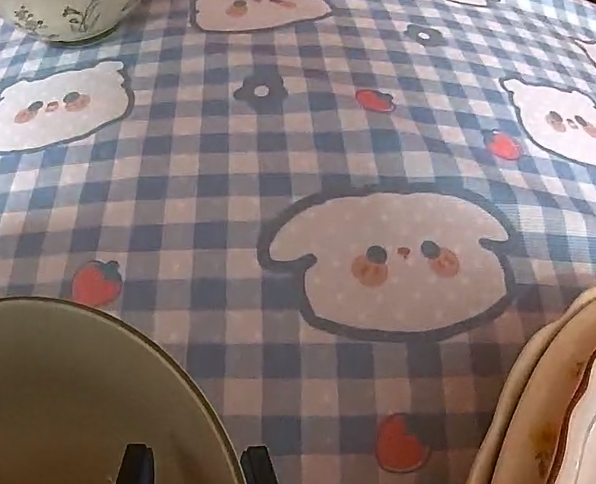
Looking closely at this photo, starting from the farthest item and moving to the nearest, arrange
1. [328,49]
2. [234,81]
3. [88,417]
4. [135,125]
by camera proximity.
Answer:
[328,49]
[234,81]
[135,125]
[88,417]

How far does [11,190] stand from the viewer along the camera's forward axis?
212 mm

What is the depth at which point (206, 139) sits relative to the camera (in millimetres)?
233

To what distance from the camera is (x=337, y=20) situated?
305 mm

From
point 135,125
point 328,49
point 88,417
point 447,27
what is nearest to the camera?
point 88,417

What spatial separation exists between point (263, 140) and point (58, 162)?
10.7 cm

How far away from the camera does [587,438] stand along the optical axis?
11.5 centimetres

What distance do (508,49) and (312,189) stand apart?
0.738 ft

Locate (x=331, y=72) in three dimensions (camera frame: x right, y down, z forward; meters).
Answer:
(0.023, -0.102, 0.269)

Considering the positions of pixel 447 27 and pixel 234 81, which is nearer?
pixel 234 81

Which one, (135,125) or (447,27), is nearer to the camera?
(135,125)

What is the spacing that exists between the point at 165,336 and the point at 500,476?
0.131 metres

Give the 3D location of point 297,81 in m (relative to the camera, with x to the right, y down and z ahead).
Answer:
(0.003, -0.093, 0.262)

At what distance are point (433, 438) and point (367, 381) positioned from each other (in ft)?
0.112

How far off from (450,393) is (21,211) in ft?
0.698

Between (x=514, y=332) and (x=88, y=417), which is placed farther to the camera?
(x=514, y=332)

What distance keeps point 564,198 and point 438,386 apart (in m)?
0.141

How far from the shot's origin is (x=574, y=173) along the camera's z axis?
0.247 meters

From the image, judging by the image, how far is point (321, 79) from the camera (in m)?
0.264

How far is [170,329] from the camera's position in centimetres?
17.6

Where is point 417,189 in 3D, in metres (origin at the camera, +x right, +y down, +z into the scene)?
(0.059, -0.027, 0.224)

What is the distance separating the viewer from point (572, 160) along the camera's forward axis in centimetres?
25.3

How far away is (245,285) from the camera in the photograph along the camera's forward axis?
7.44 inches
